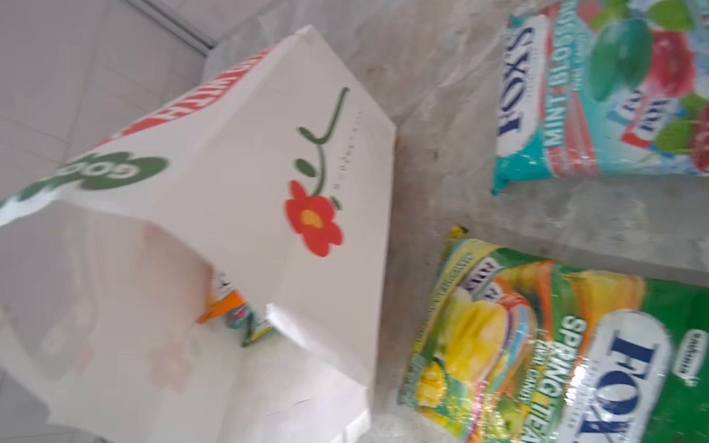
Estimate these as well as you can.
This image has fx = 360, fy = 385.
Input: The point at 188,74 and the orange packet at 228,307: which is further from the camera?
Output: The point at 188,74.
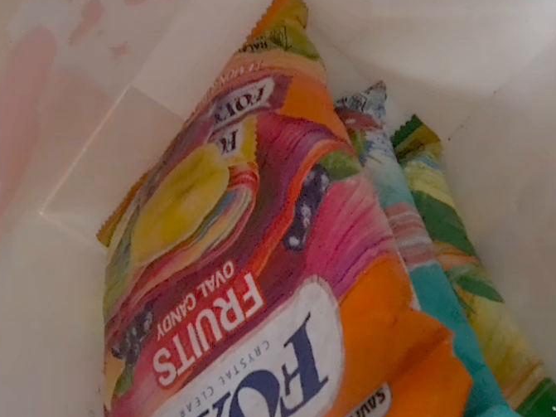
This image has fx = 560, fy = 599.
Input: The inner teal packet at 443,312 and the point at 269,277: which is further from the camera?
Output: The point at 269,277.
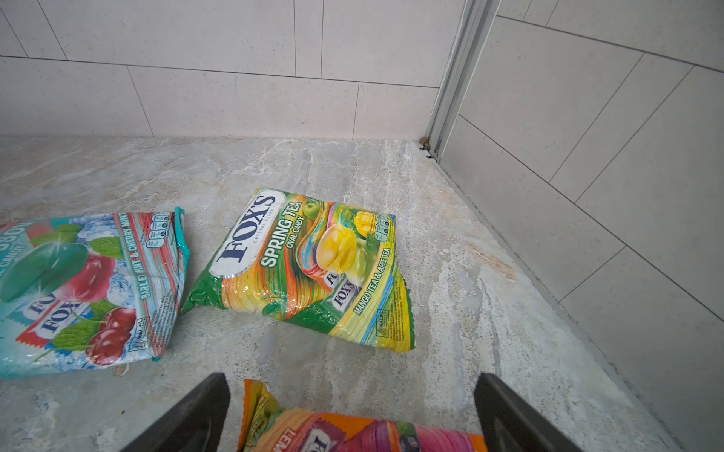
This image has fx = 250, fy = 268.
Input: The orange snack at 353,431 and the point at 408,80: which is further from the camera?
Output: The point at 408,80.
